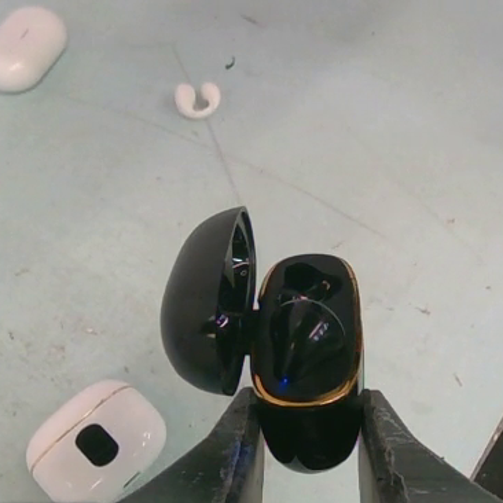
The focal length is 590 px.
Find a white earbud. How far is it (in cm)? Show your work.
Location: (183, 95)
Endpoints: (175, 101), (220, 101)
Apparent span = 220 - 175 = 45 px
Real span ≈ 2.7 cm
Distance = focal length · real span / apparent span = 590 · 2.7 / 45 = 35.4 cm
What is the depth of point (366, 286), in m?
0.298
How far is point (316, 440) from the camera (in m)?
0.119
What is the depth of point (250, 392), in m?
0.145
